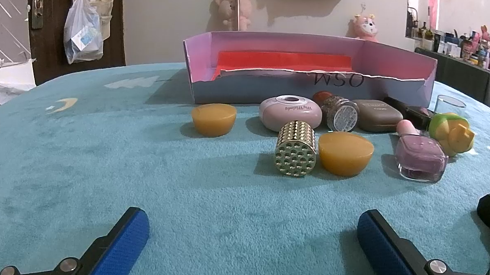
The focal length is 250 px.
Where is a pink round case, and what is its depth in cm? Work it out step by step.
Position in the image: (275, 112)
Opposite edges: (259, 115), (321, 110)
Size in pixels = sqrt((321 - 259)^2 + (115 - 110)^2) = 62 px
Actual size: about 5.0 cm
Depth = focal length * actual size / size in pixels = 250 * 5.0 / 62 = 20.2 cm
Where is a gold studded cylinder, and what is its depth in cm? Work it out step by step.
Position in the image: (296, 141)
Opposite edges: (275, 146), (315, 150)
Size in pixels = sqrt((315 - 275)^2 + (150 - 146)^2) = 40 px
Actual size: about 2.3 cm
Depth = focal length * actual size / size in pixels = 250 * 2.3 / 40 = 14.4 cm
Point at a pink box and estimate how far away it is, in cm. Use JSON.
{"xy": [412, 82], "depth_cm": 25.6}
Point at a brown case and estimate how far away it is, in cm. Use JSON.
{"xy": [378, 117], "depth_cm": 20.3}
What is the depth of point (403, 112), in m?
0.228
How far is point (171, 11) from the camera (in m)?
1.239
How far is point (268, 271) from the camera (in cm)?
9.0
